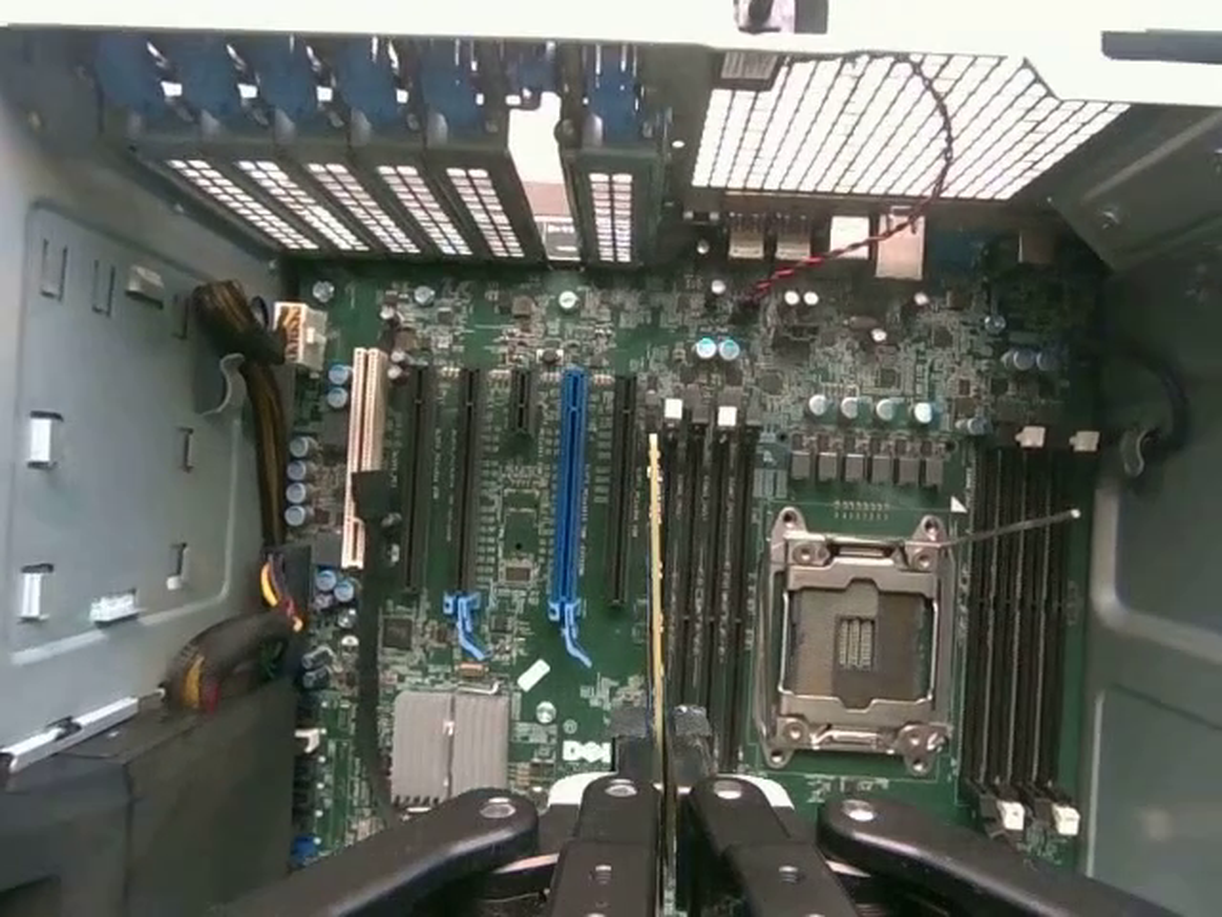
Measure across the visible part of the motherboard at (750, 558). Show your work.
Real span ~ 30.7 cm
Opposite edges: (313, 555), (1084, 561)
Span in the image = sqrt((1084 - 313)**2 + (561 - 555)**2) = 771 px
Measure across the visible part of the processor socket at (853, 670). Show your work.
Real span ~ 8.4 cm
Opposite edges: (849, 751), (860, 538)
Span in the image = sqrt((860 - 849)**2 + (751 - 538)**2) = 213 px
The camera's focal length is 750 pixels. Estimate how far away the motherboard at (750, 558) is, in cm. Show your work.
Depth = focal length * real span / span in the image = 750 * 30.7 / 771 = 29.9 cm
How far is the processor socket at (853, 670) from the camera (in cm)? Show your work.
Depth = focal length * real span / span in the image = 750 * 8.4 / 213 = 29.6 cm
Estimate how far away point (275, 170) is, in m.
0.216
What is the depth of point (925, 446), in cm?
29.8
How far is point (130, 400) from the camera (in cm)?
21.8
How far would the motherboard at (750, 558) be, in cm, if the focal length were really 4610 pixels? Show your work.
Depth = focal length * real span / span in the image = 4610 * 30.7 / 771 = 183.6 cm
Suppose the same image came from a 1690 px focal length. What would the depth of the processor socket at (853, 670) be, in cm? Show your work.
Depth = focal length * real span / span in the image = 1690 * 8.4 / 213 = 66.6 cm
